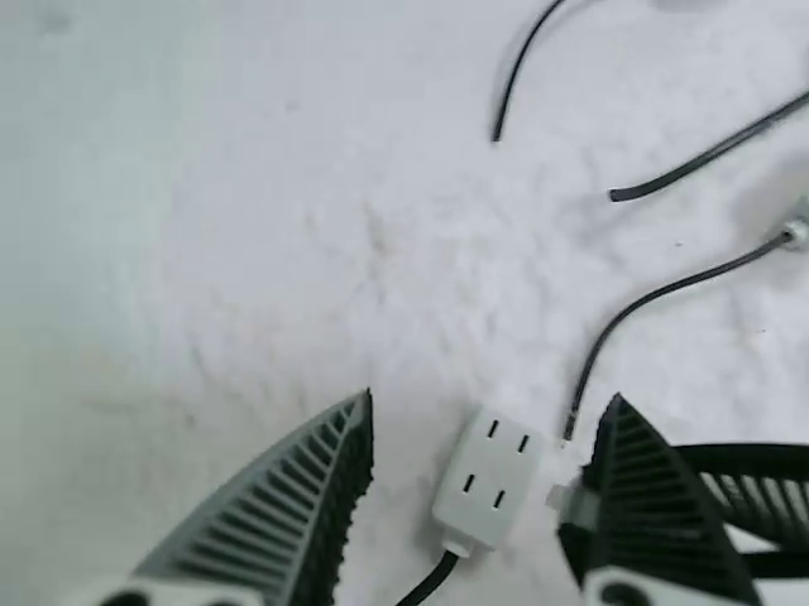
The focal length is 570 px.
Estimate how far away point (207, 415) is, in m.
0.23
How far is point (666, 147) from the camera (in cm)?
22.7
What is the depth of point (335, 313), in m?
0.23
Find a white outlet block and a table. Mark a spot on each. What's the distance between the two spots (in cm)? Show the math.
White outlet block: at (493, 477), depth ~ 20.9 cm
Table: at (191, 190), depth ~ 24.5 cm
Difference across the image ~ 16.5 cm
Depth difference = 24.5 - 20.9 = 3.6 cm
Total distance = sqrt(difference across the image**2 + depth difference**2) = sqrt(16.5**2 + 3.6**2) = 16.9 cm
